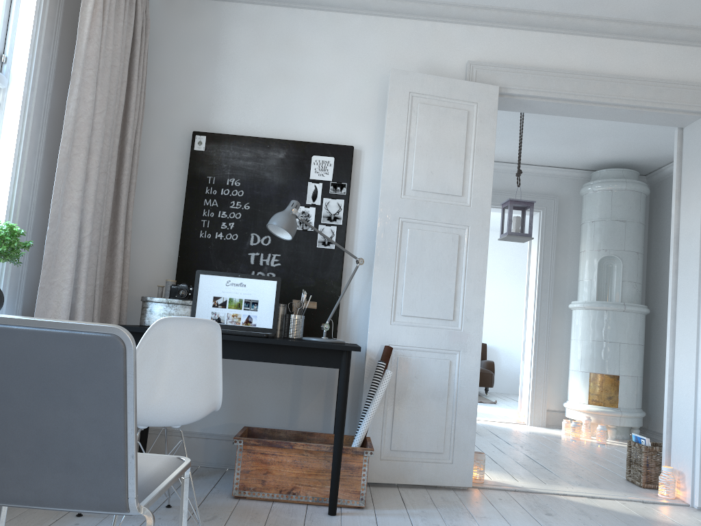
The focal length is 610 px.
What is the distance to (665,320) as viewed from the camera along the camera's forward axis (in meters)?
6.20

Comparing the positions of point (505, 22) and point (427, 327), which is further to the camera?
point (505, 22)

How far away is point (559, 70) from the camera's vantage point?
3.66m

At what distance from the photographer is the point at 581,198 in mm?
6738

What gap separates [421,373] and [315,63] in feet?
6.39

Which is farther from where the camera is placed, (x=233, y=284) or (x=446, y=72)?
(x=446, y=72)

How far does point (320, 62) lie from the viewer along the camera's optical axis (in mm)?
3671

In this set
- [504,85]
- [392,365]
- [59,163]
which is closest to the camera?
[59,163]

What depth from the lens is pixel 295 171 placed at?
3.55 metres

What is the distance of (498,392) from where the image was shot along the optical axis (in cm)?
1047

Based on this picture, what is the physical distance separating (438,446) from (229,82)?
2.45 m

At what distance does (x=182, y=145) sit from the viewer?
3.60 meters

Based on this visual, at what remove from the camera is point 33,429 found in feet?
3.76

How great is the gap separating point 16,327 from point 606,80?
357cm

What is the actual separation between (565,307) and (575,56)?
3.50 meters

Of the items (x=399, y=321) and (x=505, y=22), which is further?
(x=505, y=22)

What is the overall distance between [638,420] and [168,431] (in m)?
4.64

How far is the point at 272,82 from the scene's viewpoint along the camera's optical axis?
3653mm

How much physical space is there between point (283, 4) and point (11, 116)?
1752mm

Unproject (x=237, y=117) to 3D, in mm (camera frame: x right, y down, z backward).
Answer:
(-673, -936, -3628)

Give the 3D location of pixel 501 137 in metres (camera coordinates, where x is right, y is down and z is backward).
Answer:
(1.46, -1.32, -5.86)

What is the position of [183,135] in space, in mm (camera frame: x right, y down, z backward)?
(-996, -826, -3611)

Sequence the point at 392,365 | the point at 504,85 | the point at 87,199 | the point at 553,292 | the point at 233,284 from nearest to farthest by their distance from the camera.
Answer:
the point at 87,199, the point at 233,284, the point at 392,365, the point at 504,85, the point at 553,292
